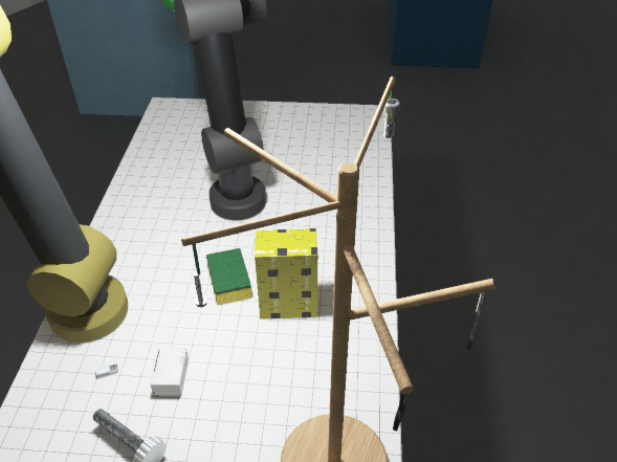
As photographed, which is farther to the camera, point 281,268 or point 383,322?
point 281,268

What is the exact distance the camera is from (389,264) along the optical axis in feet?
3.818

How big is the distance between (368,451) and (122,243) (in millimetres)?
620

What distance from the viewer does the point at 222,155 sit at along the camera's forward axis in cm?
115.5

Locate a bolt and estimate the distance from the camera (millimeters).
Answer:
(391, 111), 596 millimeters

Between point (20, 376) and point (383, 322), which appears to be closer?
point (383, 322)

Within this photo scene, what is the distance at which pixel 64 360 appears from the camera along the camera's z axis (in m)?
1.005

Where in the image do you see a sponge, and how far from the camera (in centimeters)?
(228, 276), 109.6 centimeters

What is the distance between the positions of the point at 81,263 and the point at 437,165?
1.978 metres

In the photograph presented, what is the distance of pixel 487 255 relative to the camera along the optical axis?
7.526 feet

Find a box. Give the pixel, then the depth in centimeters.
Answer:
[287,272], 99.5 centimeters

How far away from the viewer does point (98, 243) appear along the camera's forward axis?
3.302 ft

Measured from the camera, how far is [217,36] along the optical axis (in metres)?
1.078

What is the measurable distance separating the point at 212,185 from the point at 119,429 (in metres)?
0.551

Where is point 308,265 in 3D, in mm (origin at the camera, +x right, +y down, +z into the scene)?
(0, 54, 986)

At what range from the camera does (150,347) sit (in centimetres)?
102.5

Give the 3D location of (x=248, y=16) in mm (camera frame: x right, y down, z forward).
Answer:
(-120, -430, 1281)

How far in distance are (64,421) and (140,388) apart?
0.118 m

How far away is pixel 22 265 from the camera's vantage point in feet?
7.421
